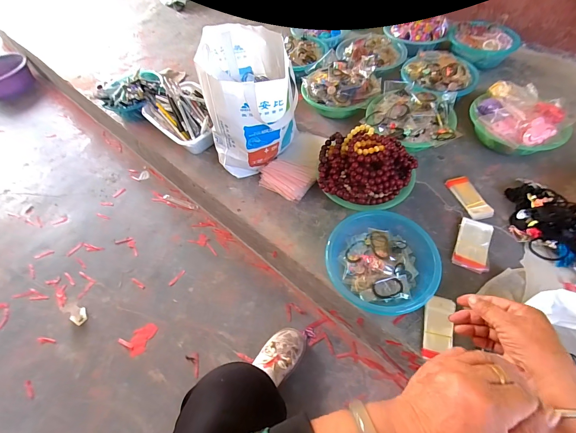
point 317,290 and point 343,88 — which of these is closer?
point 317,290

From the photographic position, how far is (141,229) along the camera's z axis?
1007 mm

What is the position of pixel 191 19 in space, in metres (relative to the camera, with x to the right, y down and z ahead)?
(-0.479, -0.977, 1.456)

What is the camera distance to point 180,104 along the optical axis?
0.887 m

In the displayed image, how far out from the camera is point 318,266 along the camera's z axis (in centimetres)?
68.6

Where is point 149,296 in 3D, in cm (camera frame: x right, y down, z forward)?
(-41.0, 23.7, 87.0)

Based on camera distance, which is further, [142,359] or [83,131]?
[83,131]

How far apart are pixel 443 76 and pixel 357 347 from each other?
0.823 meters

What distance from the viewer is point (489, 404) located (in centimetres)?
21.2

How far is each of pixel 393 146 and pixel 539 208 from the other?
1.155ft

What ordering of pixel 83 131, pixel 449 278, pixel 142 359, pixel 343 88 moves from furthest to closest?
pixel 83 131 → pixel 343 88 → pixel 142 359 → pixel 449 278

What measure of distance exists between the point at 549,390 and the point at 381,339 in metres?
0.377

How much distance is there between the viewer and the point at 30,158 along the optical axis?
1250mm

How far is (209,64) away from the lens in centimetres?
65.9

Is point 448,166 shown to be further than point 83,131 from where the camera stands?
No

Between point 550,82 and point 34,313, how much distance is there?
1.797 m

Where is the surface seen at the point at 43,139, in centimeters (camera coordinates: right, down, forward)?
(-108.3, -33.9, 129.8)

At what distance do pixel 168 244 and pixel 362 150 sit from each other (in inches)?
26.72

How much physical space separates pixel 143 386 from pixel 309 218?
23.88 inches

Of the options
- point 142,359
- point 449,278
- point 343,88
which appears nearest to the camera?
point 449,278

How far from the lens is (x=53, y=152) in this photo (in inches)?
49.20

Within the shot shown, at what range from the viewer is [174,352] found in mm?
781

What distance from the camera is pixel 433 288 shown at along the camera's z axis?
57.7cm
